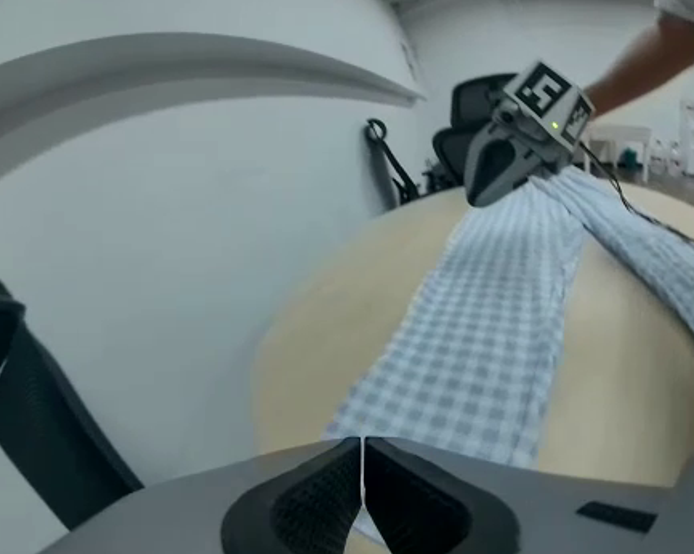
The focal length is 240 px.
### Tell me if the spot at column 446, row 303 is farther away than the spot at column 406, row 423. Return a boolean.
True

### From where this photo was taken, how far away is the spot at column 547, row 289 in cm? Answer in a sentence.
The spot at column 547, row 289 lies at roughly 25.3 cm from the camera.

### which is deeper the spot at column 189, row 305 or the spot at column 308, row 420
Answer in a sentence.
As for the spot at column 189, row 305 and the spot at column 308, row 420, the farther away is the spot at column 189, row 305.

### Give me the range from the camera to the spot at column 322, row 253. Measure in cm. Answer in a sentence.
The range from the camera to the spot at column 322, row 253 is 111.0 cm.

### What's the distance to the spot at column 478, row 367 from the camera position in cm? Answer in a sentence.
The camera is separated from the spot at column 478, row 367 by 20.7 cm.

